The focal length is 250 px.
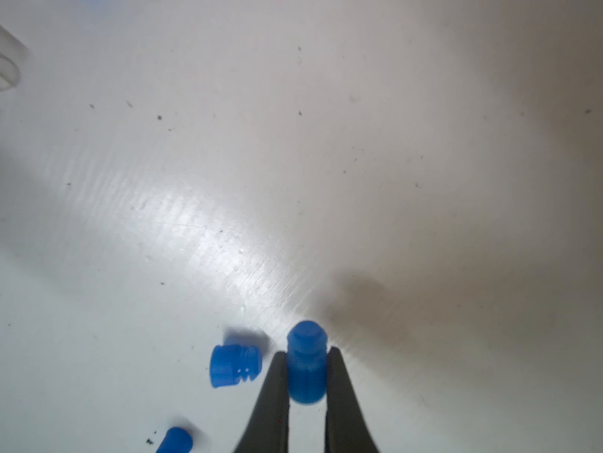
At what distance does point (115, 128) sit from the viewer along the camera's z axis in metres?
0.10

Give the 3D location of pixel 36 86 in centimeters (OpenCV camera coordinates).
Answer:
(-11.2, -5.5, 10.5)

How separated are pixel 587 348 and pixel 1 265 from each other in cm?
27.2

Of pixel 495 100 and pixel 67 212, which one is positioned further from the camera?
pixel 67 212

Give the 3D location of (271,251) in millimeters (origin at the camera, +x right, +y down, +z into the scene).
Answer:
(-13, 10, 111)

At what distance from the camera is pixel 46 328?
13.1cm

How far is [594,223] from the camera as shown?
0.10 m

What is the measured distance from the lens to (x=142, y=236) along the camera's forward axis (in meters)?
0.12

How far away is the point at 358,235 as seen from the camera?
0.11 metres

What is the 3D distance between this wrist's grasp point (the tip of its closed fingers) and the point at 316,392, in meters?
0.01

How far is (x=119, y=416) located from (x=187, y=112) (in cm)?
15.4

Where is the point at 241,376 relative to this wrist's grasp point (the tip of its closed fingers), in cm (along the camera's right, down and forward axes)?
(-2.6, 1.2, 1.5)

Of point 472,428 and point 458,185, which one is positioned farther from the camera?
point 472,428

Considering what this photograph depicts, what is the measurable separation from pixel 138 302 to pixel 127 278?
1.2 centimetres

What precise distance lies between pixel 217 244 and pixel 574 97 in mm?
145

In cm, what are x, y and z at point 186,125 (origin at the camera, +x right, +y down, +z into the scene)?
(-4.7, -3.8, 10.2)

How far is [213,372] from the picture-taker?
4.26 inches

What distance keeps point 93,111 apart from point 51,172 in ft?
0.11

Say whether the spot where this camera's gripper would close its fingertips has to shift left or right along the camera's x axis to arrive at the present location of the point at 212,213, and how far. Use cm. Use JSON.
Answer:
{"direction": "left", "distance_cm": 3.9}

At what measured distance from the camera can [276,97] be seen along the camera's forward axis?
0.319 ft

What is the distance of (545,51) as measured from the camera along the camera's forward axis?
0.287ft

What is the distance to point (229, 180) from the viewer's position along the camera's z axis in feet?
0.35

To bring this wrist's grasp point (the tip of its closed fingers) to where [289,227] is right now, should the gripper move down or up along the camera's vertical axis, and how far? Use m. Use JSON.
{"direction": "up", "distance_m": 0.049}

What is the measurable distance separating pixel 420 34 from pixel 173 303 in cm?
14.6
